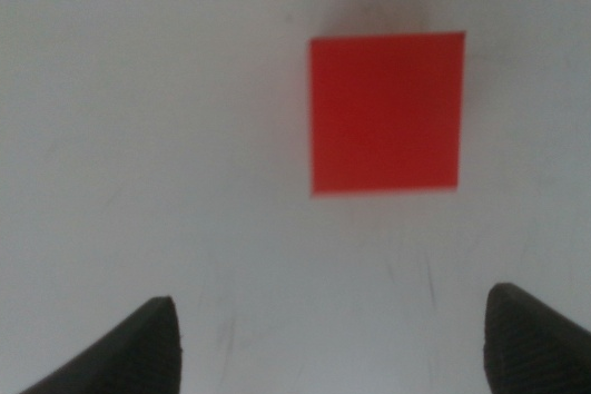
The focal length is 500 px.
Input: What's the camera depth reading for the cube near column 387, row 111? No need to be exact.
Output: ~17cm
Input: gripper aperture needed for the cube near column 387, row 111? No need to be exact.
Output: ~5cm
